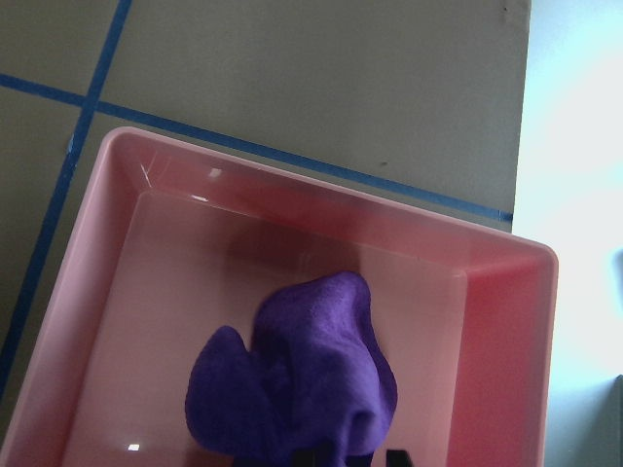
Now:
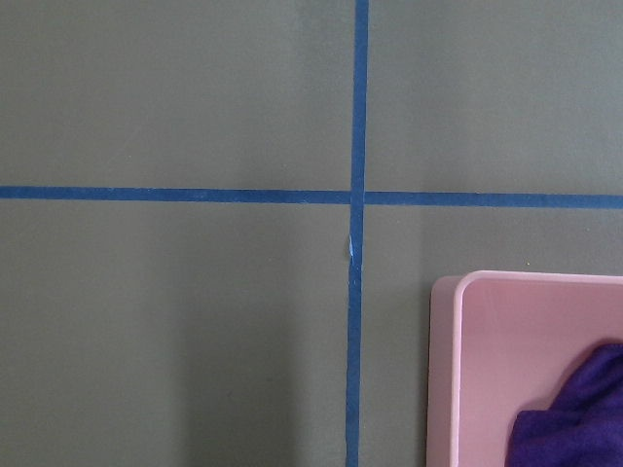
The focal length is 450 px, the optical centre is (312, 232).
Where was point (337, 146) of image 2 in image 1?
[84, 57]
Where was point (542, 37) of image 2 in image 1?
[279, 28]
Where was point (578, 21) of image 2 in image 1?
[308, 26]
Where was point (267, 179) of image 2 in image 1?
[6, 65]
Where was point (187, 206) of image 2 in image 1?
out of view
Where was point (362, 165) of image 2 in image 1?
[103, 79]
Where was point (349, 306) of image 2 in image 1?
[53, 196]
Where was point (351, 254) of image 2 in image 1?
[69, 150]
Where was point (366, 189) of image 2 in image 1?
[100, 98]
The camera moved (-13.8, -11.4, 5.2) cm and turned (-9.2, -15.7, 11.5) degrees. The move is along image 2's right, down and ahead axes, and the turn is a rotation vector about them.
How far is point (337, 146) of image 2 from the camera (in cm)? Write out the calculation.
In image 1: (84, 57)
Lens distortion: small
Without the rotation = (84, 57) rotated by (9.2, 15.7, -11.5) degrees = (178, 28)
Parallax in x = 178 - 337 = -159 px
Pixels from centre = 178 - 312 = -134 px
Depth = (focal length · move right - pixels from centre · move ahead) / parallax = (450 · (-13.8) - (-134) · 5.2) / (-159) = (-6210 - (-696.8)) / (-159) = -5513.2 / (-159) = 34.7 cm
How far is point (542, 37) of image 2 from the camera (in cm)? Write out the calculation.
In image 1: (279, 28)
Lens distortion: small
Without the rotation = (279, 28) rotated by (9.2, 15.7, -11.5) degrees = (353, -69)
Parallax in x = 353 - 542 = -189 px
Pixels from centre = 353 - 312 = 41 px
Depth = (focal length · move right - pixels from centre · move ahead) / parallax = (450 · (-13.8) - 41 · 5.2) / (-189) = (-6210 - 213.2) / (-189) = -6423.2 / (-189) = 34.0 cm
